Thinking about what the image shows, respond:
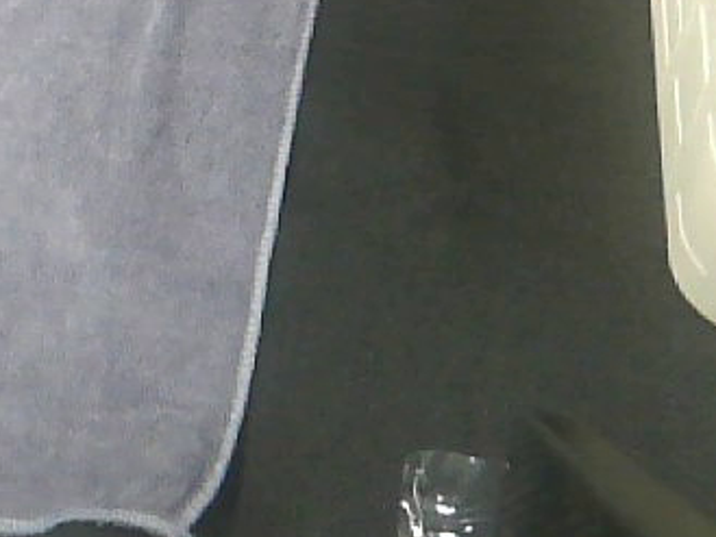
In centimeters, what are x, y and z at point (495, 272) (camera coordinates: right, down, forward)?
(5.4, 0.1, 44.8)

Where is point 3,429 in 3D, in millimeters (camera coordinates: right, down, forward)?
(-142, 65, 430)

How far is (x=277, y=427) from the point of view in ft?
1.41

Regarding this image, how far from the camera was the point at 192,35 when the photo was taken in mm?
498

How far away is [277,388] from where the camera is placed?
0.43 m

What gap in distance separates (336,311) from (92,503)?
12.2 centimetres

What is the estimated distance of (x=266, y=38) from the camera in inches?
19.50

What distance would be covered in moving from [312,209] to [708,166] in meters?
0.17

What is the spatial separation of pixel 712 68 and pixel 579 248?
0.407 ft

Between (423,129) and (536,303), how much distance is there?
90 mm

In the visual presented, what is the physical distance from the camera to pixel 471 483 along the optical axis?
1.370ft

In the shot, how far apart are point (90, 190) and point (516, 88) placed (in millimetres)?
191

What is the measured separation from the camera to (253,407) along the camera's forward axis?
43.2cm

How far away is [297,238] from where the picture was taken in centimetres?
45.7

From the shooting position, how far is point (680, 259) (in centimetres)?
42.2

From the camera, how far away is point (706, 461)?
41.8cm

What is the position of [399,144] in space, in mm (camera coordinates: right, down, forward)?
(18, -53, 472)

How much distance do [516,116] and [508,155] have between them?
0.063ft
